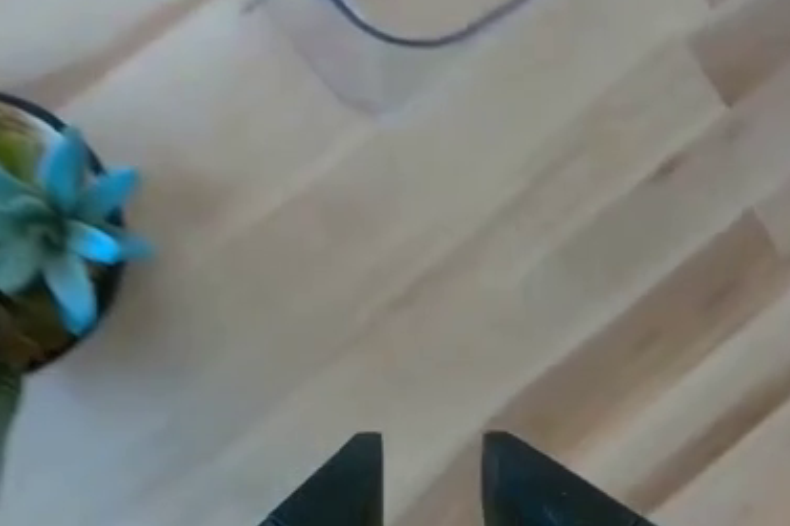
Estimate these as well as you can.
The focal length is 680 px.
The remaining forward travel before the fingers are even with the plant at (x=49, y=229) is 11.2 centimeters.
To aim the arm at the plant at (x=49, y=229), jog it 11.2 centimeters left and 1.9 centimeters up.
